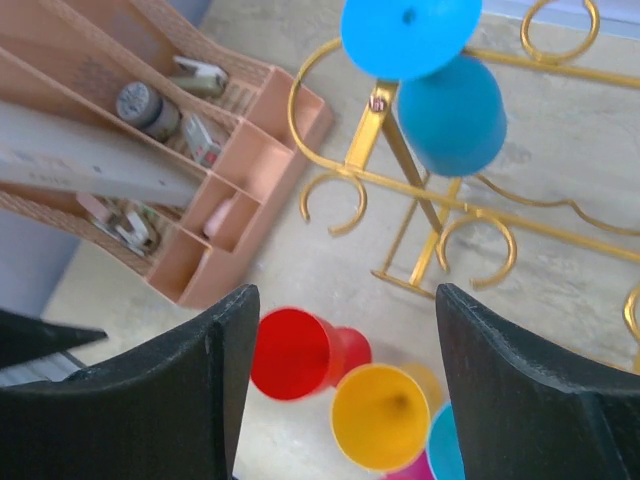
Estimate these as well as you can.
If a tool sweeps the blue cup at (442,444) leftward in the camera image, does the blue cup at (442,444) get closer to the red cup at (310,350)?
=> Yes.
If the blue cup at (442,444) and the red cup at (310,350) swapped places, on which side of the red cup at (310,350) would the blue cup at (442,444) then be in the image, right or left?
=> Left.
